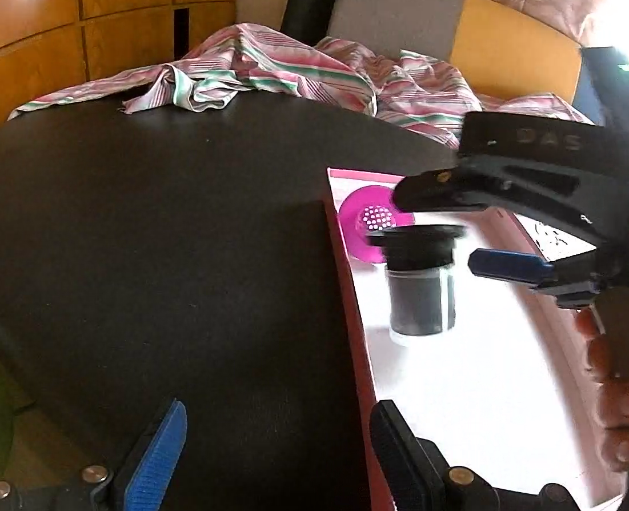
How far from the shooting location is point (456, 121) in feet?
2.077

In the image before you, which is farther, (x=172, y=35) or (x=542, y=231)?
(x=172, y=35)

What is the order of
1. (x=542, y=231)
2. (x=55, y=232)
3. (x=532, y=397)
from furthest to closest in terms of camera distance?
(x=542, y=231)
(x=55, y=232)
(x=532, y=397)

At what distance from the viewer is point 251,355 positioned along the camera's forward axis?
0.195m

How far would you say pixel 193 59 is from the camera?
0.595m

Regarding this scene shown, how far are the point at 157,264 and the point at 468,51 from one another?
1.009 meters

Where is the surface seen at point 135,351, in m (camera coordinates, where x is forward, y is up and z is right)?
(0.182, -0.055, -0.106)

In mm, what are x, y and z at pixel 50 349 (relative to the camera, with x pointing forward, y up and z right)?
(171, -54, -167)

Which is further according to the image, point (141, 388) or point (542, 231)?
point (542, 231)

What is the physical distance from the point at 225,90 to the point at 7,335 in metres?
0.483

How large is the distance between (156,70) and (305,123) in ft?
1.339

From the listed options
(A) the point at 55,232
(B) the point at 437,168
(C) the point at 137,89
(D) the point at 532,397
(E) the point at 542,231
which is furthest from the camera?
(C) the point at 137,89

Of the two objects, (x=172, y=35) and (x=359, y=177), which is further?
(x=172, y=35)

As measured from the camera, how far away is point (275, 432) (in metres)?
0.162

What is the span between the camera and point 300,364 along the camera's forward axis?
0.195 meters

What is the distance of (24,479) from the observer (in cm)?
41.0

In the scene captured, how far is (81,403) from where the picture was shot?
15.1cm

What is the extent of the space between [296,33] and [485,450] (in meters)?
1.237

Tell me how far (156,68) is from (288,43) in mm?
285

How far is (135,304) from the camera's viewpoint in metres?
0.208

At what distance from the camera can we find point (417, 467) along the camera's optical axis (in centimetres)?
7.2

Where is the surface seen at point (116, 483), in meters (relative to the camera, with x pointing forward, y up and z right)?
(0.059, -0.051, -0.045)

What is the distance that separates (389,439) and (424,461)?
16 millimetres
